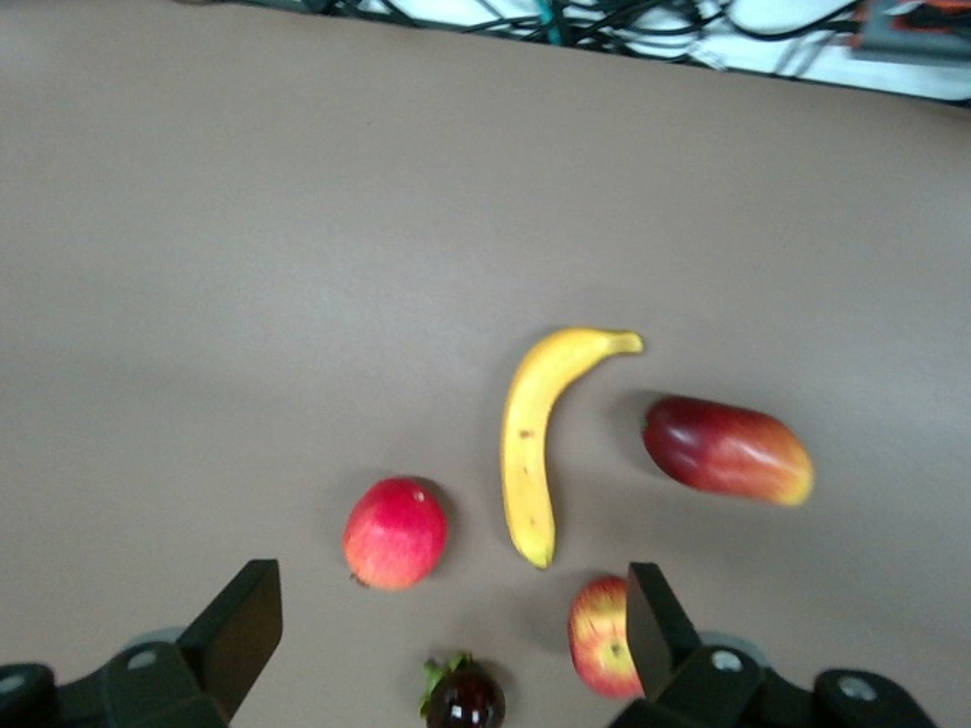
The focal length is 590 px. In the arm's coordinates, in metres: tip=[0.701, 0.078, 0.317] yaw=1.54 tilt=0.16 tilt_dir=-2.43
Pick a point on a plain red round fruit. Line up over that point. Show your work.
Plain red round fruit: pixel (396, 534)
Going straight down, the gripper lands at: (516, 464)
Error right in the image ≈ -0.084 m
Error up in the image ≈ -0.046 m
Image right, in the arm's axes = (cos(yaw), sin(yaw)) = (cos(1.54), sin(1.54)) = (0.031, 1.000)
Image up, in the arm's axes = (-sin(yaw), cos(yaw)) = (-1.000, 0.031)
Move = error right · image right + error up · image up = -0.084 · (0.031, 1.000) + (-0.046) · (-1.000, 0.031) = (0.043, -0.085) m
Goal = tip + move = (0.701, 0.078) + (0.043, -0.085) = (0.744, -0.007) m
Length of the move = √(0.043² + (-0.085)²) = 0.095 m
Lined up already (within 0.02 m)? 0.095 ≥ 0.02, so no
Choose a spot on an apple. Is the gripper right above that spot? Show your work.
Apple: pixel (601, 658)
Going straight down, the gripper lands at: (516, 464)
Error right in the image ≈ 0.057 m
Error up in the image ≈ -0.130 m
Image right, in the arm's axes = (cos(yaw), sin(yaw)) = (cos(1.54), sin(1.54)) = (0.031, 1.000)
Image up, in the arm's axes = (-sin(yaw), cos(yaw)) = (-1.000, 0.031)
Move = error right · image right + error up · image up = 0.057 · (0.031, 1.000) + (-0.130) · (-1.000, 0.031) = (0.132, 0.053) m
Goal = tip + move = (0.701, 0.078) + (0.132, 0.053) = (0.833, 0.131) m
Length of the move = √(0.132² + 0.053²) = 0.142 m
Lined up (within 0.02 m)? 0.142 ≥ 0.02, so no
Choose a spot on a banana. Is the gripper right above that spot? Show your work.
Banana: pixel (574, 349)
Going straight down, the gripper lands at: (516, 464)
Error right in the image ≈ 0.044 m
Error up in the image ≈ 0.083 m
Image right, in the arm's axes = (cos(yaw), sin(yaw)) = (cos(1.54), sin(1.54)) = (0.031, 1.000)
Image up, in the arm's axes = (-sin(yaw), cos(yaw)) = (-1.000, 0.031)
Move = error right · image right + error up · image up = 0.044 · (0.031, 1.000) + 0.083 · (-1.000, 0.031) = (-0.082, 0.047) m
Goal = tip + move = (0.701, 0.078) + (-0.082, 0.047) = (0.619, 0.125) m
Length of the move = √((-0.082)² + 0.047²) = 0.095 m
Lined up (within 0.02 m)? 0.095 ≥ 0.02, so no
